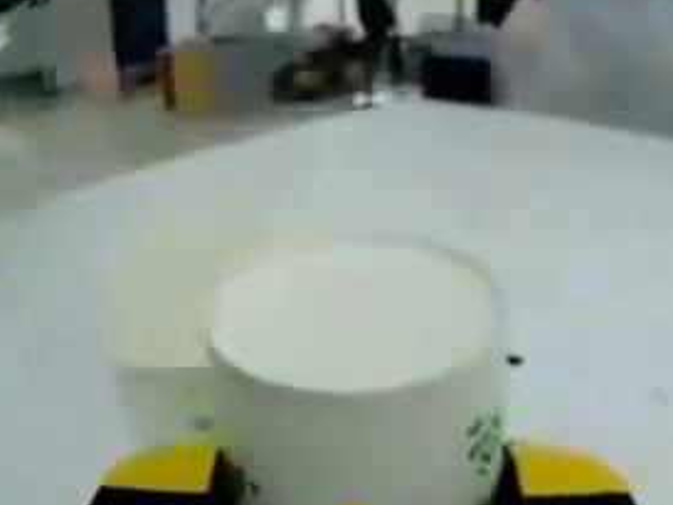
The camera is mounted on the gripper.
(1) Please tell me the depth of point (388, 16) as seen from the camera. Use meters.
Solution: Looks like 4.452 meters.
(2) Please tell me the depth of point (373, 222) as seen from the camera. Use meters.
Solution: Looks like 0.416 meters.
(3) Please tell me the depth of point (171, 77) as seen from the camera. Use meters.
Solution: Looks like 5.059 meters.
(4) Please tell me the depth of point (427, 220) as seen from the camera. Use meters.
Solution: Looks like 0.414 meters.
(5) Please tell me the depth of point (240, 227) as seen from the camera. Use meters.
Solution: Looks like 0.423 meters.
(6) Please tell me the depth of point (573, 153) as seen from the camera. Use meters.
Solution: Looks like 0.583 meters.
